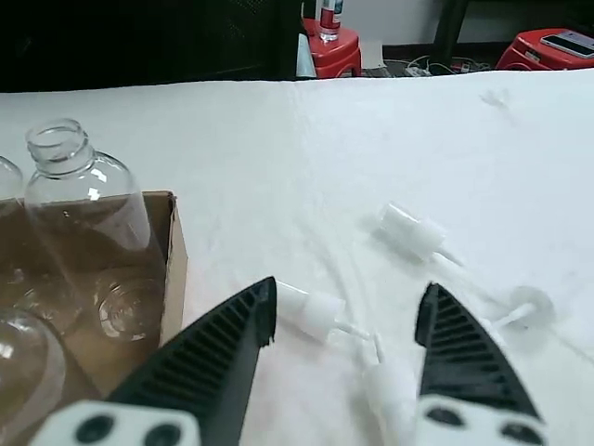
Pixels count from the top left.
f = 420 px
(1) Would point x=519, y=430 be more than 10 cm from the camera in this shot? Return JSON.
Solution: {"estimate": false}
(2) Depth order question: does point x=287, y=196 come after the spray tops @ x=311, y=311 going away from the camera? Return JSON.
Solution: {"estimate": true}
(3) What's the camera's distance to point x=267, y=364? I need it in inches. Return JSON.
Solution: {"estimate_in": 8.1}
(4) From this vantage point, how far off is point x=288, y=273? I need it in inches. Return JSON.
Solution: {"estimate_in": 9.6}
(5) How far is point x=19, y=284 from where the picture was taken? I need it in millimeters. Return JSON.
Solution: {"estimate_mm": 227}
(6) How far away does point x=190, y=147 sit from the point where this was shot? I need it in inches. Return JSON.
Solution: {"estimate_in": 12.9}
